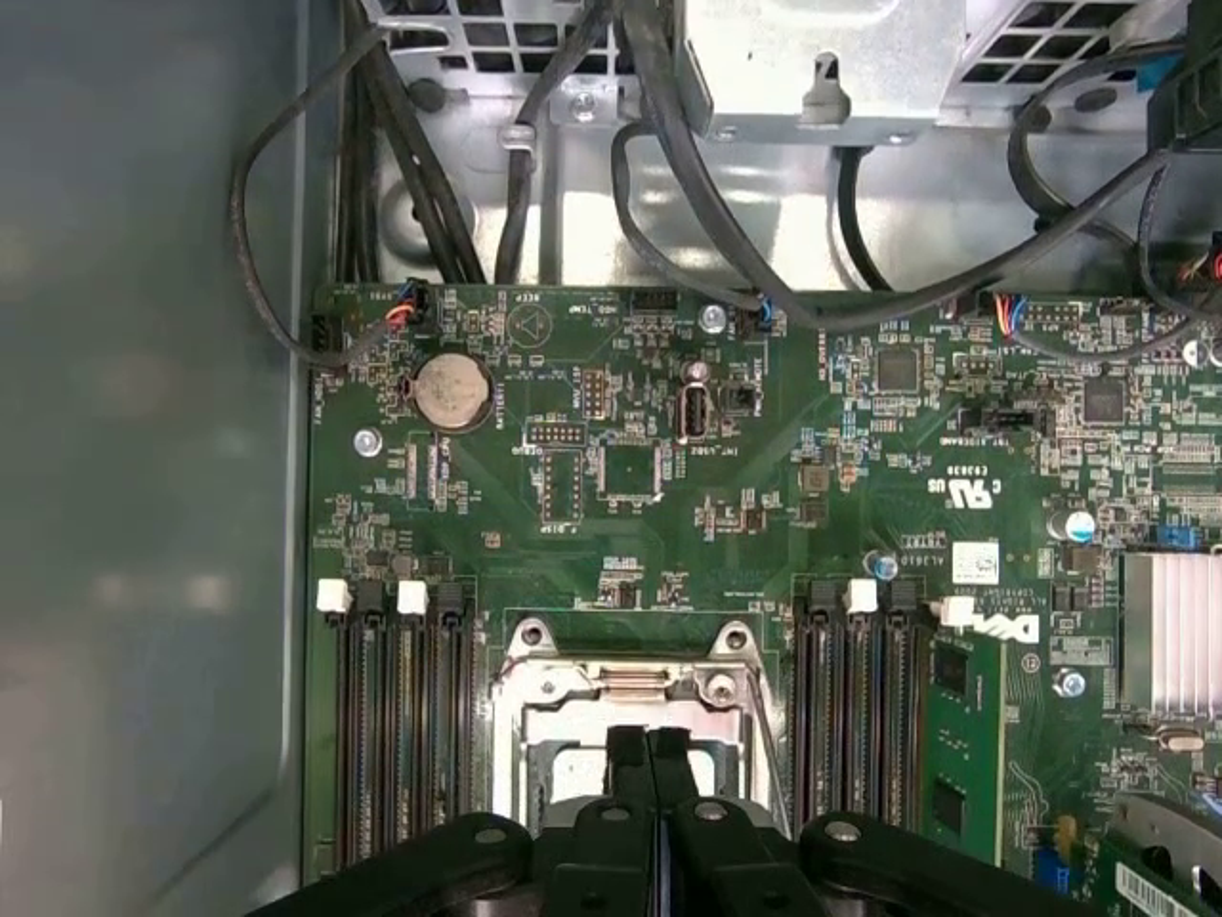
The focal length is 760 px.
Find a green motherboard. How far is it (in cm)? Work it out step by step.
Location: (631, 469)
Edges: (309, 575), (1175, 613)
Size in pixels = √((1175 - 309)² + (613 - 575)²) = 867 px
Real size ≈ 23.1 cm
Distance = focal length × real size / size in pixels = 760 × 23.1 / 867 = 20.2 cm
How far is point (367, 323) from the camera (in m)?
0.210
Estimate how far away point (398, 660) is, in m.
0.206
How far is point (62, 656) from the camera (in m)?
0.119
